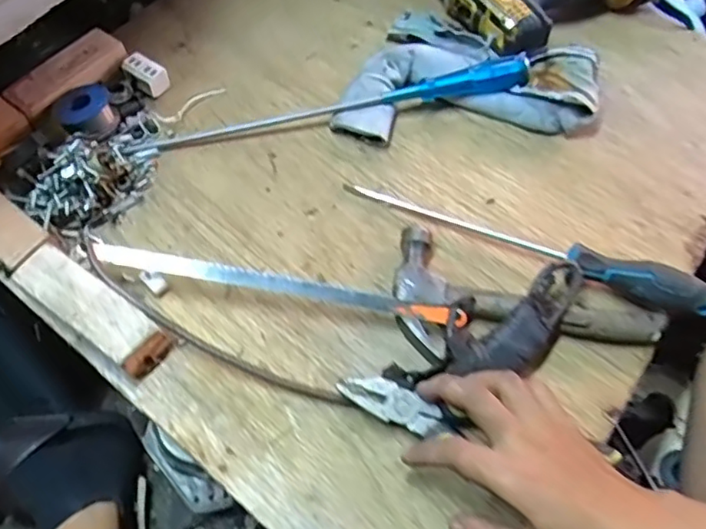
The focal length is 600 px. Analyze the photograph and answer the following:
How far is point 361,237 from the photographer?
52.5cm

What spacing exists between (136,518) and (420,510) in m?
0.43

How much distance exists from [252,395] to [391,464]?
11.3 cm

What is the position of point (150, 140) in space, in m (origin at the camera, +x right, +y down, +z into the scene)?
(-0.194, -0.118, 0.556)

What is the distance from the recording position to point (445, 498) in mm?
436

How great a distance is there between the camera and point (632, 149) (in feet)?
1.92

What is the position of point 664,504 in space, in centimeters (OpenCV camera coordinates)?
(18.6, 14.3, 38.6)

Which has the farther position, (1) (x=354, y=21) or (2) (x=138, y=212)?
(1) (x=354, y=21)

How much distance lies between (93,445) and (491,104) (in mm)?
580

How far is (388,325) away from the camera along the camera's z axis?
1.601 feet

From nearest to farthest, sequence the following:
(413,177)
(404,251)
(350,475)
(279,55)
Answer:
1. (350,475)
2. (404,251)
3. (413,177)
4. (279,55)

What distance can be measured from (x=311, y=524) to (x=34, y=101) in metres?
0.44

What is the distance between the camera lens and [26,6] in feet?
1.78

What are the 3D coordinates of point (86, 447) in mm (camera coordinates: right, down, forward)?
(-306, 208, 695)

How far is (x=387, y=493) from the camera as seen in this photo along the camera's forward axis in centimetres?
43.6

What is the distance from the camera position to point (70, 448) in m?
0.69

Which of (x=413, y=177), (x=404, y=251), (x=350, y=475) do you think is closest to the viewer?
(x=350, y=475)

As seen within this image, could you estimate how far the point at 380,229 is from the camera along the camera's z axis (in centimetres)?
53.2

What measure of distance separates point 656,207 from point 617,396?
0.18 m

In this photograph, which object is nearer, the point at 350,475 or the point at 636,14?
the point at 350,475

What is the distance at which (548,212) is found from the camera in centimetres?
54.8

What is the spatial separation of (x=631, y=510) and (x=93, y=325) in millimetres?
375

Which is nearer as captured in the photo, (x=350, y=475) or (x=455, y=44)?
(x=350, y=475)
